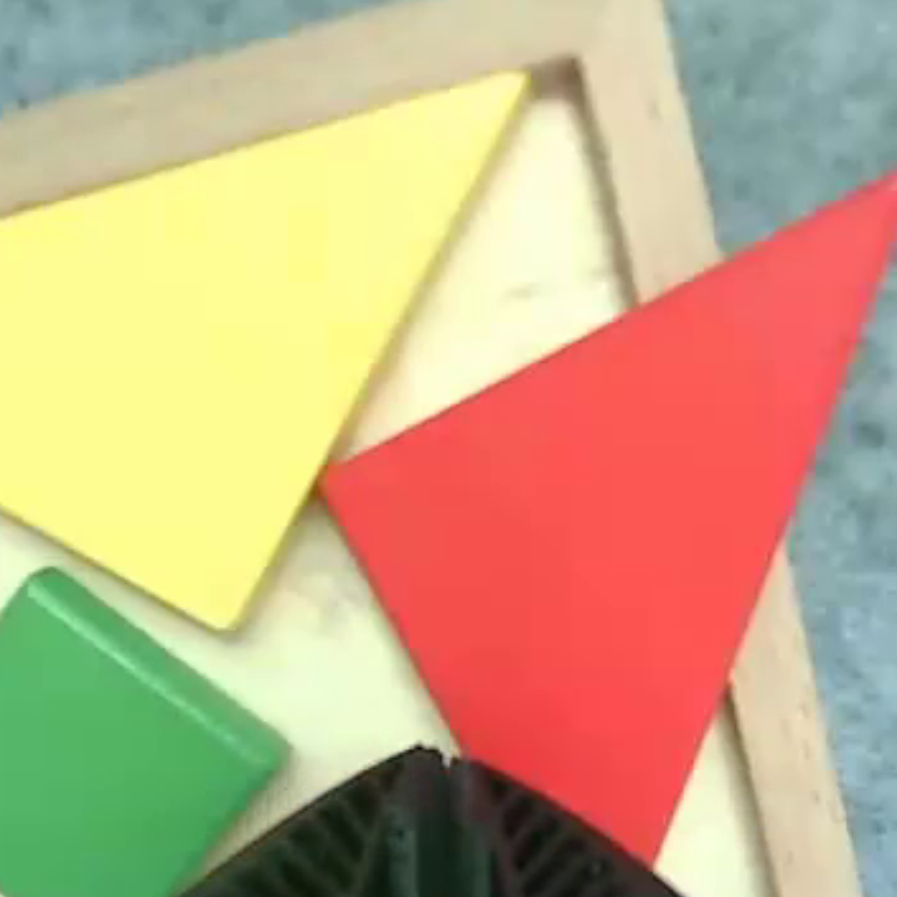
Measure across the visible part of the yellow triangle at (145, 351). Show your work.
Physical size ~ 4.8 cm
Edge pixels: (99, 191), (225, 625)
Size in pixels = sqrt((225 - 99)**2 + (625 - 191)**2) = 452 px
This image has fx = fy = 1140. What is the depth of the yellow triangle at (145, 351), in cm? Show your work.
Depth = focal length * physical size / size in pixels = 1140 * 4.8 / 452 = 12.1 cm
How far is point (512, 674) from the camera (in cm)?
12.9
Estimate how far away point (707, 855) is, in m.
0.139
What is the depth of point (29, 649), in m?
0.128
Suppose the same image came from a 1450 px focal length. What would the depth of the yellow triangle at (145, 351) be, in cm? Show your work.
Depth = focal length * physical size / size in pixels = 1450 * 4.8 / 452 = 15.4 cm
